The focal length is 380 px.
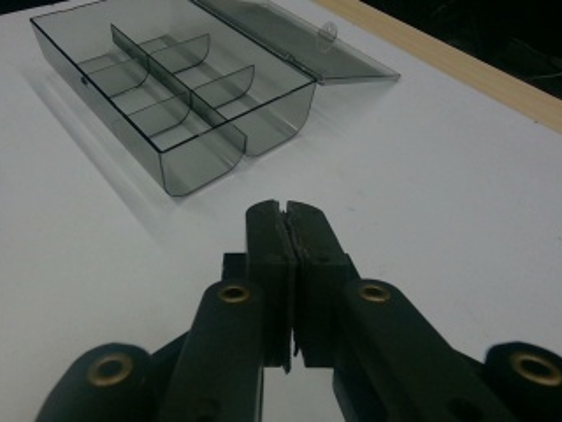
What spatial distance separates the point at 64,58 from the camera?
0.246m

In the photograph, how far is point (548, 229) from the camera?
25.5cm

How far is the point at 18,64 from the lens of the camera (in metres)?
0.302

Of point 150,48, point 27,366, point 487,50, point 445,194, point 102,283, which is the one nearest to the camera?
point 27,366

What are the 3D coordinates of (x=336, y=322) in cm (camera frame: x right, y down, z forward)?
(1.1, 2.2, 7.7)

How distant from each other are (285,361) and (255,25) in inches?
14.69

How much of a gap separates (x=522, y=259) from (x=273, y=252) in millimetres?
212

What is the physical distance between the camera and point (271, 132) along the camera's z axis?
10.08 inches

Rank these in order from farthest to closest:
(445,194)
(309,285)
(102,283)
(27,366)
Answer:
(445,194) > (102,283) > (27,366) > (309,285)

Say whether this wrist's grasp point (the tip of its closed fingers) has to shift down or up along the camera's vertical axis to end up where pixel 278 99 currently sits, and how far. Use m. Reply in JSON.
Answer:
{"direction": "up", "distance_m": 0.075}

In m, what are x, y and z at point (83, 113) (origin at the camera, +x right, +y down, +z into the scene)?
(-0.148, -0.073, 0.273)

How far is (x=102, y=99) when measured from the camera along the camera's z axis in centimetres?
22.3

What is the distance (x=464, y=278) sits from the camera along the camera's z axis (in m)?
0.223

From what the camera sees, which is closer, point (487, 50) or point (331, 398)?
point (331, 398)

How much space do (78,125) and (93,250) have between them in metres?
0.113

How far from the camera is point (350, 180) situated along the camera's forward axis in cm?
26.2

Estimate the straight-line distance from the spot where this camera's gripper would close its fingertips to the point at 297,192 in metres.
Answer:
0.138

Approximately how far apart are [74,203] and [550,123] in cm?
37.1

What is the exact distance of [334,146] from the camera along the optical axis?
0.282m

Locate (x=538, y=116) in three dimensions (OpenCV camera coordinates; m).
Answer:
(0.216, -0.079, 0.339)

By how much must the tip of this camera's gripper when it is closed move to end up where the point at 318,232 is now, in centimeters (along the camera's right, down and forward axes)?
(0.9, -0.1, -2.3)

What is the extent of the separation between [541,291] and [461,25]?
5.887 ft

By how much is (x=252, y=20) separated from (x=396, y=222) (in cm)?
27.1

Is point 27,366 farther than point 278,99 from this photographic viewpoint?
No

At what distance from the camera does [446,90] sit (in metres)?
0.349

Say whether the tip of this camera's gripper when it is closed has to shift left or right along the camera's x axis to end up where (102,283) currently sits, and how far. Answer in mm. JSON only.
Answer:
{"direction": "left", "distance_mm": 92}

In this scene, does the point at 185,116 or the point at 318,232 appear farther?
the point at 185,116
